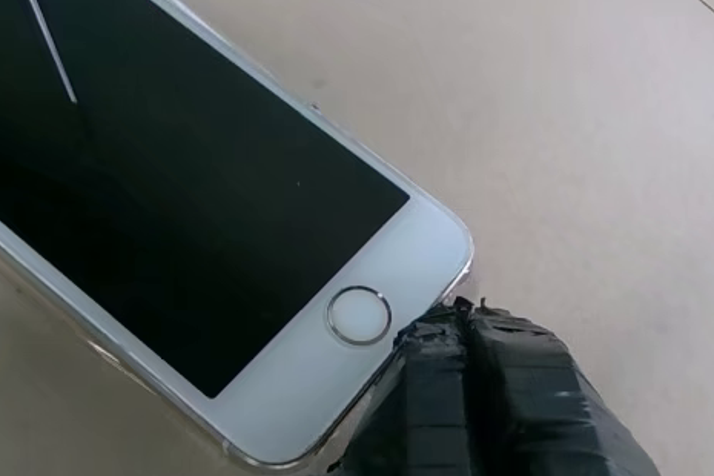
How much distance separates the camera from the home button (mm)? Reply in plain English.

Maybe 104 mm.

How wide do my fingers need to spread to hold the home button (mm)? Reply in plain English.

Best guess: 11 mm.

